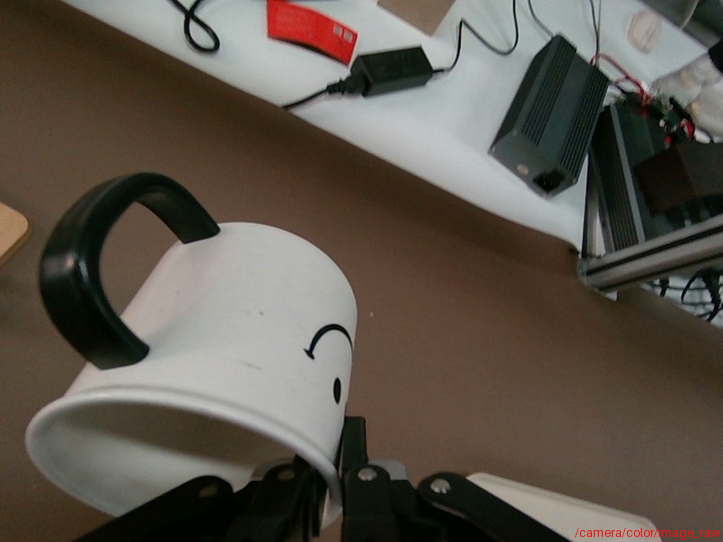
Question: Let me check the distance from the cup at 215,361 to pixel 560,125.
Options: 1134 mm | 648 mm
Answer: 648 mm

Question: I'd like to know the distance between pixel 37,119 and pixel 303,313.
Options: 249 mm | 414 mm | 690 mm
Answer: 414 mm

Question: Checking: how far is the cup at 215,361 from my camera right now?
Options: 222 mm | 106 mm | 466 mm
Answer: 106 mm

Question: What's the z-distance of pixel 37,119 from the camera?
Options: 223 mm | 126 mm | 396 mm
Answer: 396 mm

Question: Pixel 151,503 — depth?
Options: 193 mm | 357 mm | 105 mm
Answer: 105 mm

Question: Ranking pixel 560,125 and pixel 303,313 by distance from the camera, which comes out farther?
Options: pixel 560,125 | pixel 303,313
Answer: pixel 560,125

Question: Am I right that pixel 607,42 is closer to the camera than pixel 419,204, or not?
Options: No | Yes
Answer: No

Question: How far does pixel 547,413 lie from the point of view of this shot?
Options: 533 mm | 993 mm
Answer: 533 mm

